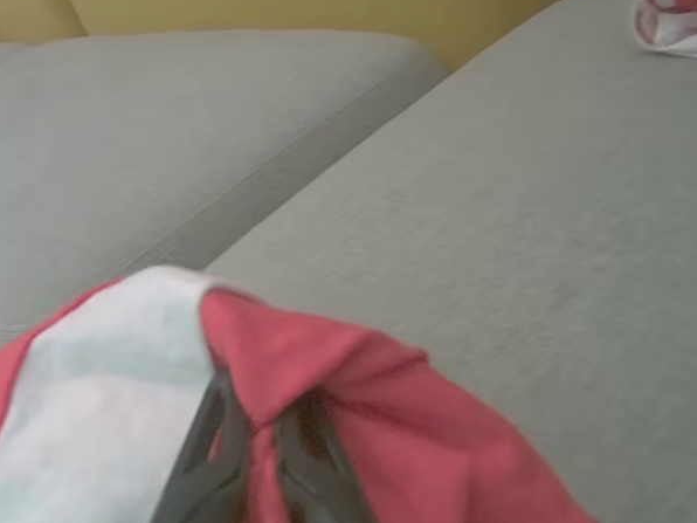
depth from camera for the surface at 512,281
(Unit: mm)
244
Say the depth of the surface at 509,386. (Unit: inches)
7.9
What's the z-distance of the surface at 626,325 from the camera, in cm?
21.2
